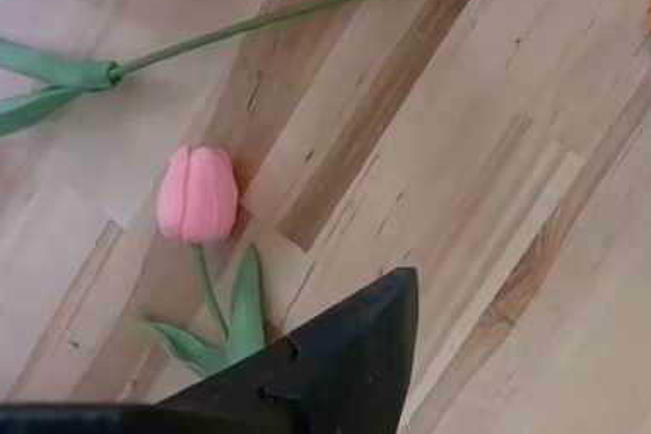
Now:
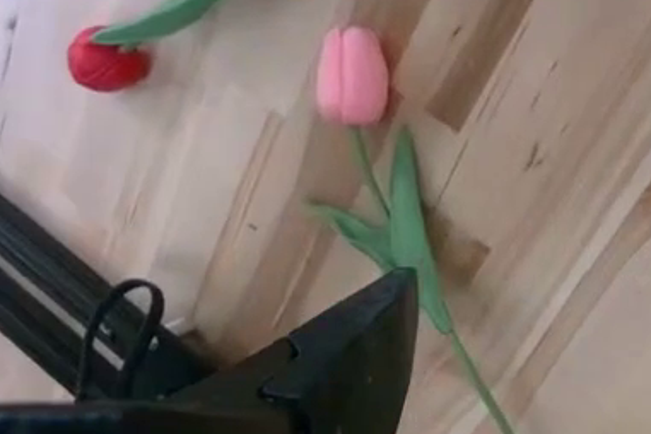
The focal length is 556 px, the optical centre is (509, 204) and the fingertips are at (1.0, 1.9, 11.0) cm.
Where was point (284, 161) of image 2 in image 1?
[120, 273]
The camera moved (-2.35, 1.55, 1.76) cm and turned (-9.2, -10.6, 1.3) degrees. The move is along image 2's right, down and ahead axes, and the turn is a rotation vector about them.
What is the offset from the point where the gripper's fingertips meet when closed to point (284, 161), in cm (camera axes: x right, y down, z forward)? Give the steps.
In image 1: (120, 273)
Lens distortion: small, but the point shifts too little to triangulate reliably
Depth by eye ~ 30.5 cm
Right of the camera = (x - centre x) * depth / focal length = (284 - 509) * 30.5 / 556 = -12.3 cm
Down from the camera = (y - centre y) * depth / focal length = (161 - 204) * 30.5 / 556 = -2.4 cm
From the fingertips = (right, down, depth) - fingertips = (-12.3, -2.4, 30.5) - (1.0, 1.9, 11.0) = (-13.3, -4.3, 19.5) cm
Between the fingers? no
